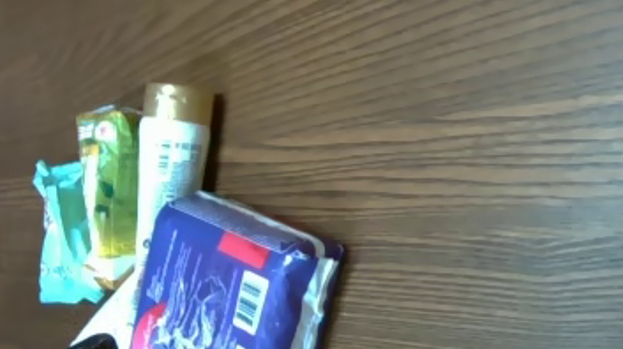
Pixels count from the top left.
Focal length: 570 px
Estimate depth: the purple pack at (x=221, y=318). I need it in centimeters. Just the number.
34.6

For this image, determine the depth of pixel (x=247, y=254). I need it in centimeters. Just the number.
33.9

Looking at this photo, what's the depth of pixel (x=449, y=274)? I need it in centimeters. Just the number.
31.9

Out of pixel (x=110, y=275) and pixel (x=115, y=87), which is closer in?
pixel (x=110, y=275)

What's the z-distance of pixel (x=443, y=323) from the camera? I need it in centimeters. Just the number.
32.0

please estimate depth for pixel (x=249, y=224)
I need it in centimeters. Just the number.
36.1

Compute the depth of pixel (x=579, y=244) in camera coordinates. I need it in centimeters. Just the number.
27.4

